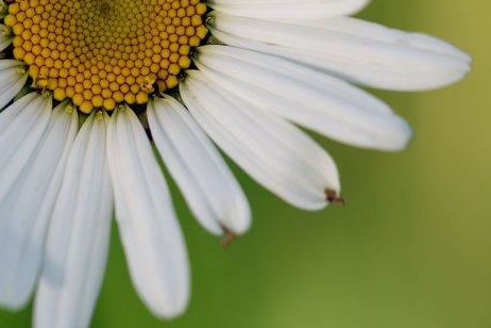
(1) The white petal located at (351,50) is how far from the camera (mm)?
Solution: Roughly 97 mm.
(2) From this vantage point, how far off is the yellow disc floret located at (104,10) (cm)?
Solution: The camera is 10.5 cm from the yellow disc floret located at (104,10).
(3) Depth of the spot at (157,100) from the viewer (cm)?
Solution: I'd say 10.4 cm.
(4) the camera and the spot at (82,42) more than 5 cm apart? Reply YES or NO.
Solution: YES
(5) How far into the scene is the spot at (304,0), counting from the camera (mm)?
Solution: Roughly 98 mm.
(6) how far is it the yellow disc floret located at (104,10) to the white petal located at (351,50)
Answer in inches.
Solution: Just about 0.8 in.
